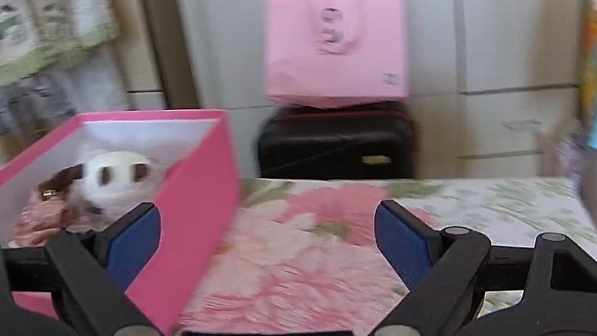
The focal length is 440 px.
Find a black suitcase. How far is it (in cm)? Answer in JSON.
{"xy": [336, 144], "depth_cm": 93.0}
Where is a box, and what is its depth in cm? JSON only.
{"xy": [194, 206], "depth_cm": 38.4}
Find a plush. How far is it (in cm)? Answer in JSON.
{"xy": [117, 174], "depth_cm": 41.2}
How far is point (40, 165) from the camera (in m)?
0.451
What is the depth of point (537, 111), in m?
1.016
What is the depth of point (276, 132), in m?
0.991
